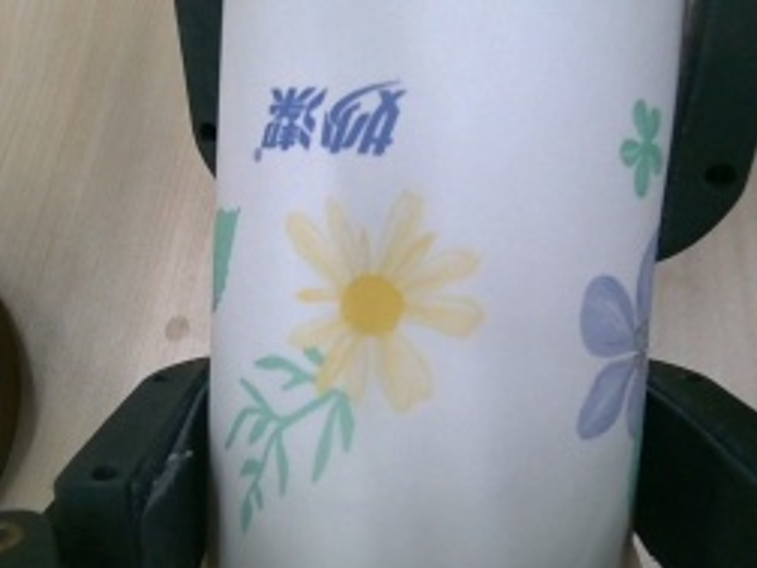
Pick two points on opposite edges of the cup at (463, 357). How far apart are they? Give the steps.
Physical size ~ 4.3 cm
Endpoints: (214, 346), (643, 366)
Apparent size = sqrt((643 - 214)**2 + (366 - 346)**2) = 429 px
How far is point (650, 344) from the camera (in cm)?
16.3
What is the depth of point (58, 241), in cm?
17.5
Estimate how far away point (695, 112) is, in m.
0.064
